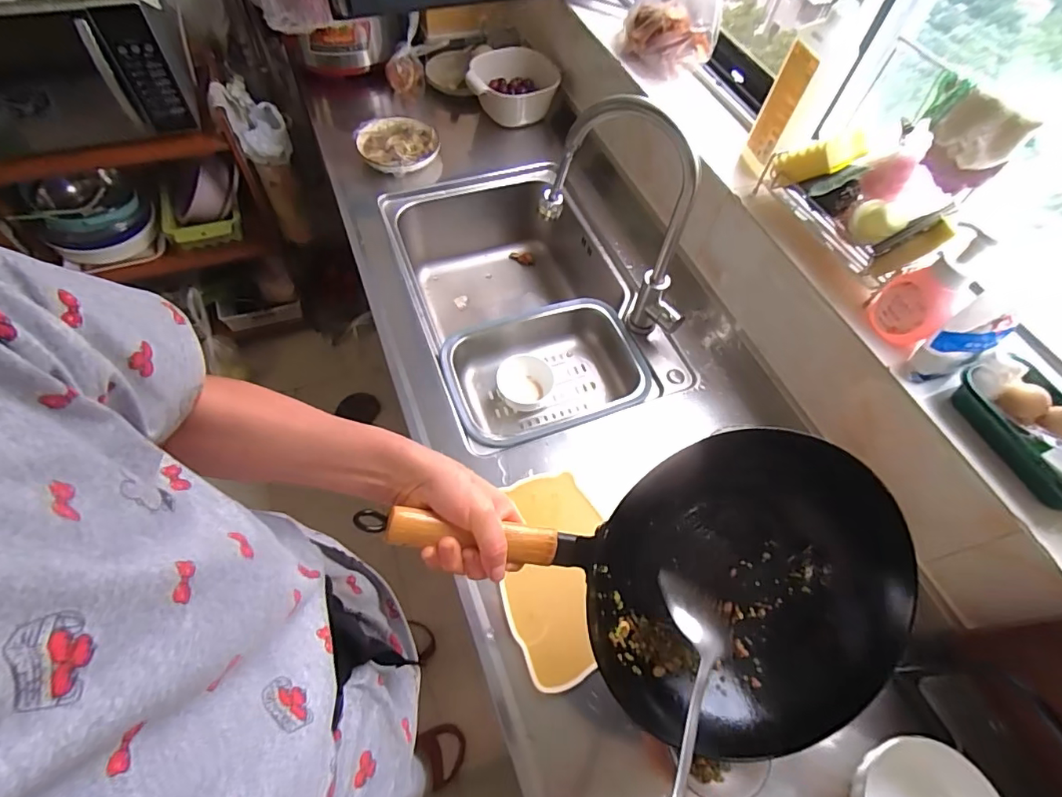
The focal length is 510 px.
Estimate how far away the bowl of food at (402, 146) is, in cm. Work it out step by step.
Endpoints: (355, 145), (440, 145)
Physical span ≈ 19.1 cm
Span in the image = 440 - 355 = 85 px
Distance = focal length * physical span / span in the image = 510 * 19.1 / 85 = 114.6 cm
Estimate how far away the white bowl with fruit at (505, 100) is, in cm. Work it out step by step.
Endpoints: (465, 79), (561, 79)
Physical span ≈ 23.1 cm
Span in the image = 561 - 465 = 96 px
Distance = focal length * physical span / span in the image = 510 * 23.1 / 96 = 122.7 cm
